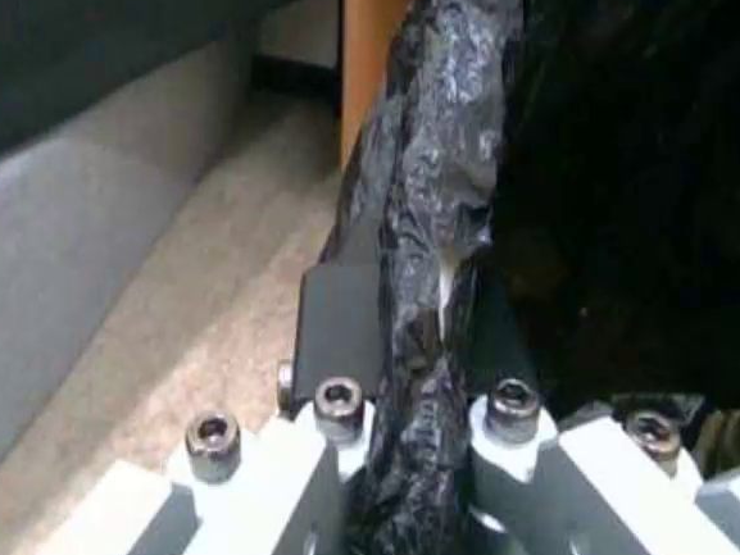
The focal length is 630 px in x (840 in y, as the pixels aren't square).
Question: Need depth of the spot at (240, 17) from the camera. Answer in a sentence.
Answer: The distance from the camera to the spot at (240, 17) is 651 millimeters.

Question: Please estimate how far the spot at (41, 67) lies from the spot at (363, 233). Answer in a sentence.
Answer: The estimated distance from the spot at (363, 233) to the spot at (41, 67) is 379 millimeters.

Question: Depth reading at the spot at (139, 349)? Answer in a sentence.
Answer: The scene depth at the spot at (139, 349) is 582 millimeters.

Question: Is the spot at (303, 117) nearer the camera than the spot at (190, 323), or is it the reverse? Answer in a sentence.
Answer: Between the spot at (303, 117) and the spot at (190, 323), the lens is nearest to the spot at (190, 323).

